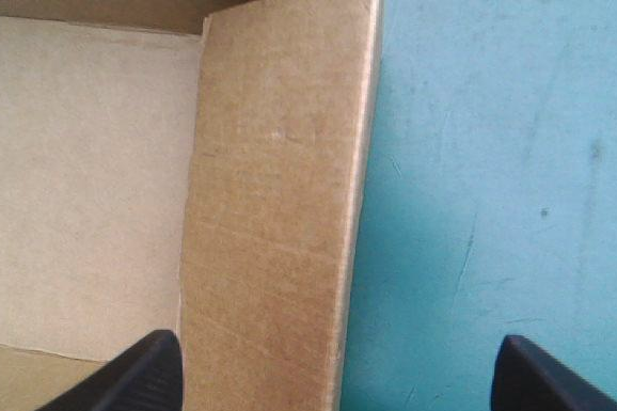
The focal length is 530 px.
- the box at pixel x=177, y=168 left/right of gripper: left
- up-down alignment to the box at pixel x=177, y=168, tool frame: up by 0.7cm
